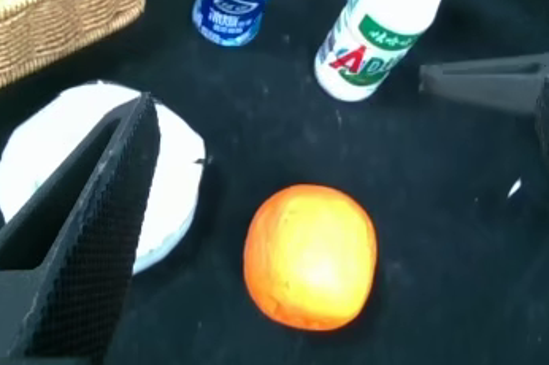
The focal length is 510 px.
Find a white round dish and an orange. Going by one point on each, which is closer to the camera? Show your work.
White round dish: pixel (172, 181), depth ≈ 27.7 cm
Orange: pixel (311, 256), depth ≈ 24.9 cm
Depths: 24.9 < 27.7
Closer: orange
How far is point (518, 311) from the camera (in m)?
0.343
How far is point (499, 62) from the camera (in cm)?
24.3
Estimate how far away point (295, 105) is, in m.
0.366
